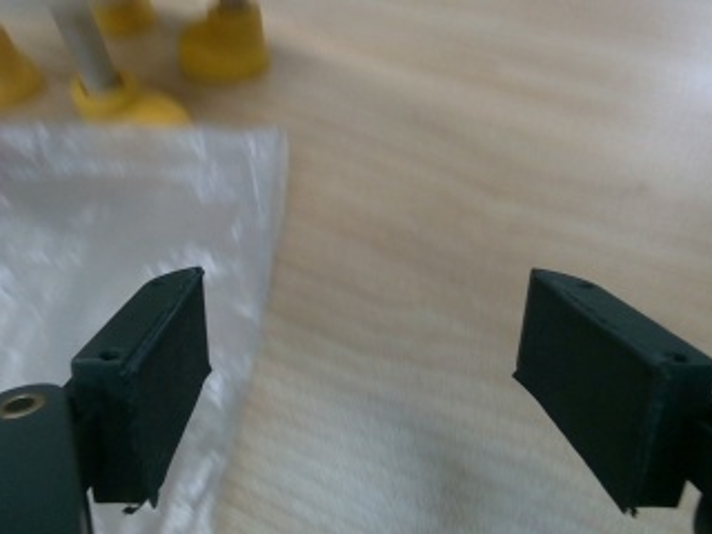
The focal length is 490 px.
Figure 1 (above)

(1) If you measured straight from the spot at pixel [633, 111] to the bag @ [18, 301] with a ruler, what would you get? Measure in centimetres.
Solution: 25.0 centimeters.
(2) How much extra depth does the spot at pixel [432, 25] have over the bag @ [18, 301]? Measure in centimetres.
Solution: 11.3 centimeters.
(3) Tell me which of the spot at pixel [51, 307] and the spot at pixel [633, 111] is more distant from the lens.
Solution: The spot at pixel [633, 111].
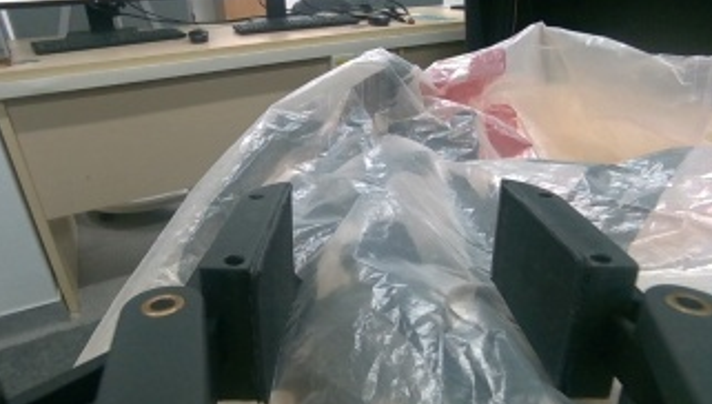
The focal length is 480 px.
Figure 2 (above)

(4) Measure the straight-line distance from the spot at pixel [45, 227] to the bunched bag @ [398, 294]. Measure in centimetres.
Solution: 149.8 centimeters.
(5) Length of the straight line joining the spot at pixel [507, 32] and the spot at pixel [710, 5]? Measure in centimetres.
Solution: 48.2 centimeters.
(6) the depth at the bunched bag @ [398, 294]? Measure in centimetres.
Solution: 10.5 centimeters.
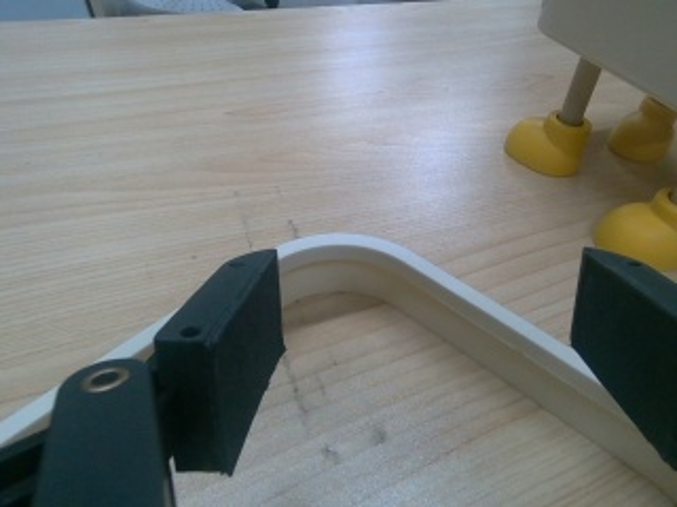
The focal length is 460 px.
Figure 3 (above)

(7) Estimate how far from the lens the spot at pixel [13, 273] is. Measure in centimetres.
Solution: 19.7 centimeters.
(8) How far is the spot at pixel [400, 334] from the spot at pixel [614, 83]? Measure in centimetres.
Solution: 31.8 centimeters.
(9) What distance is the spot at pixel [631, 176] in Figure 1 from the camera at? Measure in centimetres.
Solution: 19.4 centimeters.
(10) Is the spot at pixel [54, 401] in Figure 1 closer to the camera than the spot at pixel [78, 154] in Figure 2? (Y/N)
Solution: Y.
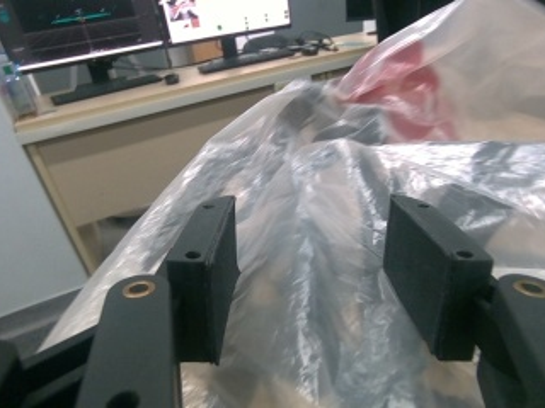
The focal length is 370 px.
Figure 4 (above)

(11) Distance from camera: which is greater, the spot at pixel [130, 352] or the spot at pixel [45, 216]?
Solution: The spot at pixel [45, 216].
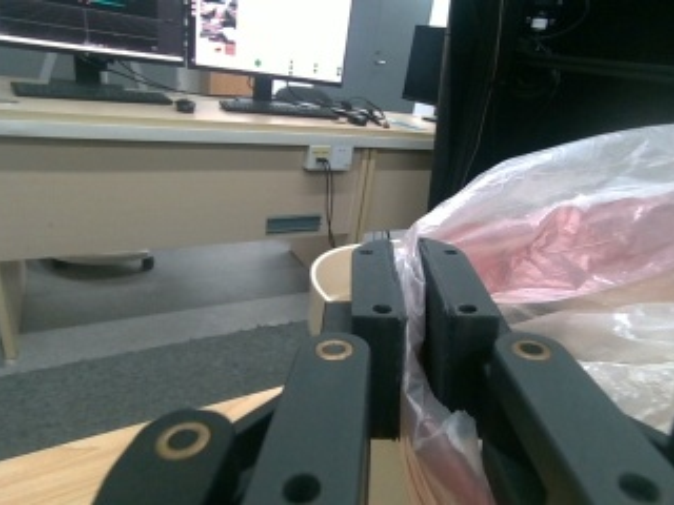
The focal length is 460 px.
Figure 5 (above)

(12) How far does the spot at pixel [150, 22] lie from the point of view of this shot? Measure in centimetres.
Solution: 153.0 centimeters.
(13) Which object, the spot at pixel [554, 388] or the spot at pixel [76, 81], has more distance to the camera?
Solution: The spot at pixel [76, 81].
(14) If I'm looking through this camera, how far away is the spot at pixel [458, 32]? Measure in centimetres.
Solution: 131.4 centimeters.
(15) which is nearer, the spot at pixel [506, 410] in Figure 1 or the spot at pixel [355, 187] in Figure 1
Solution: The spot at pixel [506, 410] in Figure 1.
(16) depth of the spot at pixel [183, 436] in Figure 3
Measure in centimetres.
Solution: 7.2 centimeters.
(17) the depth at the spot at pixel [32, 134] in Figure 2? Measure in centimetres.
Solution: 121.6 centimeters.
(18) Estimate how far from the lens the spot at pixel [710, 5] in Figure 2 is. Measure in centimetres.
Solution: 107.6 centimeters.
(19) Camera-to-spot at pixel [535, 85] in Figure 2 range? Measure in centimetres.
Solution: 20.0 centimeters.
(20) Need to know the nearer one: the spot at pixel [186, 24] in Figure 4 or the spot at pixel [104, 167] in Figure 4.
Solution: The spot at pixel [104, 167] in Figure 4.
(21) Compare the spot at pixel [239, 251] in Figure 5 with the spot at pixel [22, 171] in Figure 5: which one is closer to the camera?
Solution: The spot at pixel [22, 171] in Figure 5.
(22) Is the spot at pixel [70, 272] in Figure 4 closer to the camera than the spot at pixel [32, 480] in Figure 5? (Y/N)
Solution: N.
